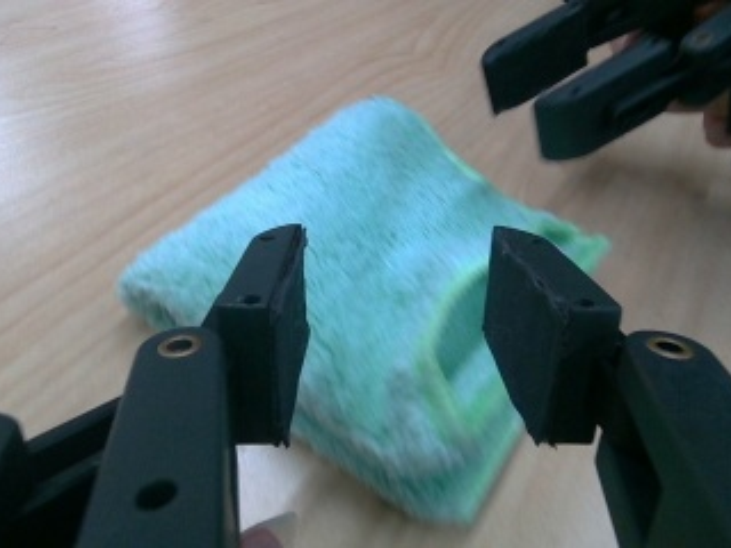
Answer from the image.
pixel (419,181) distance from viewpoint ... 188 mm.
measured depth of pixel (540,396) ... 81 mm.
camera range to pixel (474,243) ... 174 mm.
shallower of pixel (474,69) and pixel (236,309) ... Pixel (236,309).
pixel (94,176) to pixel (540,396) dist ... 199 mm.
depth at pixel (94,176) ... 207 mm.
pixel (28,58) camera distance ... 257 mm.
